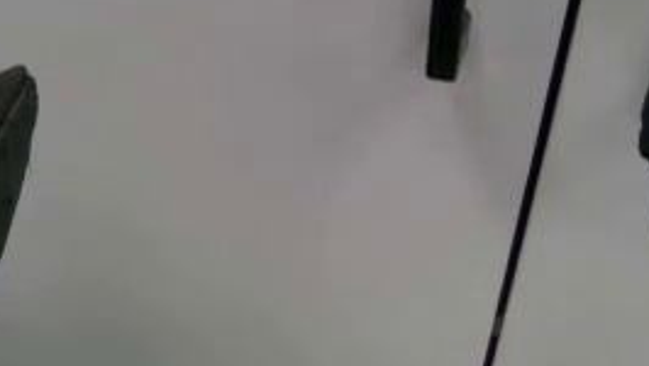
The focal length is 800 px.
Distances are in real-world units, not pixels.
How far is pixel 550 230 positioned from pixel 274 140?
0.11m

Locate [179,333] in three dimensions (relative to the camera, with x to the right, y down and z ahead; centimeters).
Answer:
(-8.0, 8.1, 44.0)

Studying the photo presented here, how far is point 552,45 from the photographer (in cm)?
24.5

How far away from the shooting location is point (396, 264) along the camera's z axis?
0.34 metres

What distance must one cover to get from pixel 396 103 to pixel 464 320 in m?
0.12

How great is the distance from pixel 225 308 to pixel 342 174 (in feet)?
0.43

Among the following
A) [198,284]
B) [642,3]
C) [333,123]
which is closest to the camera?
[642,3]

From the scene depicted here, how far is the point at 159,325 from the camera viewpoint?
44.3cm

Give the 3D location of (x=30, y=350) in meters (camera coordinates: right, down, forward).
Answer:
(-0.194, 0.109, 0.525)

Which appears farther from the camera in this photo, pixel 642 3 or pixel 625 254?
pixel 625 254

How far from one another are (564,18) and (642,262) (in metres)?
0.11

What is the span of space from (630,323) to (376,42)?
156 mm

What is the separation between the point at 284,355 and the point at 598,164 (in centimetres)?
20.9

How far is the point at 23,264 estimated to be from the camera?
448 millimetres

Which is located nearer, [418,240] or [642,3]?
[642,3]

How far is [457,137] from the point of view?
28.2 cm

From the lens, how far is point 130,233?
0.39 m

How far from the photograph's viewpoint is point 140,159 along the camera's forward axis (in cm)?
34.8

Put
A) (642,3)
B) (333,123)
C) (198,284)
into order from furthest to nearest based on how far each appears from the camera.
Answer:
1. (198,284)
2. (333,123)
3. (642,3)

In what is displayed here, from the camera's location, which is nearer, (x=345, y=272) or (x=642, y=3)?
(x=642, y=3)

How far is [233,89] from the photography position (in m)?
0.30

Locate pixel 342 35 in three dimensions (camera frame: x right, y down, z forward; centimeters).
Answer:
(0.6, -5.0, 26.6)

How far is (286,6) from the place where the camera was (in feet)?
0.87
